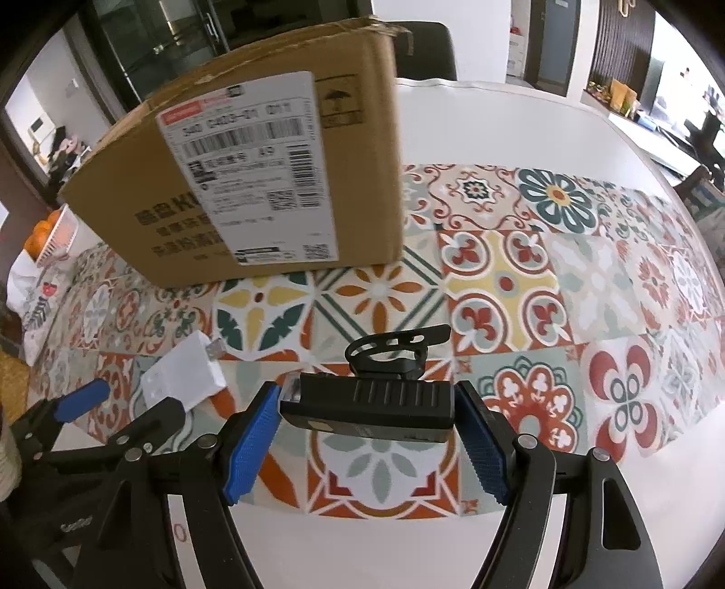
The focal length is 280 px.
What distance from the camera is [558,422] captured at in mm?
137

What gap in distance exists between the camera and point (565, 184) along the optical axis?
0.220m

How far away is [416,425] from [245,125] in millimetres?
142

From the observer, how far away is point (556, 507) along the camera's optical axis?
0.112 m

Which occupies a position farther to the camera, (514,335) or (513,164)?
(513,164)

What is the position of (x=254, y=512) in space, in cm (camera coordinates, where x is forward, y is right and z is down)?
(13.6, -7.2, 13.0)

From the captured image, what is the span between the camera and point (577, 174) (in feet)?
0.743

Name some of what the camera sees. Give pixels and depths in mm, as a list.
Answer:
- tablecloth [508,290]: 179 mm
- black bike light [368,406]: 103 mm
- cardboard box [254,190]: 128 mm

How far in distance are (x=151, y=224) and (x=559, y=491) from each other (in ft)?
0.802

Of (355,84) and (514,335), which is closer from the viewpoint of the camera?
(355,84)

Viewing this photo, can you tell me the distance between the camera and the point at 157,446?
0.305ft

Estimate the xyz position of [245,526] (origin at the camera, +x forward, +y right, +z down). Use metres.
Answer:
(0.132, -0.080, 0.142)

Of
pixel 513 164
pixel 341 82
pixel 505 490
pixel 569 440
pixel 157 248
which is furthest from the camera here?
pixel 513 164

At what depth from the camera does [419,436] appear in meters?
0.104

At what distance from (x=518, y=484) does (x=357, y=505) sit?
112 mm

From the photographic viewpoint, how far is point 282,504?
0.138 metres

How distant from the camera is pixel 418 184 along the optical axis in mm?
235

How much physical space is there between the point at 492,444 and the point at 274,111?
145 millimetres
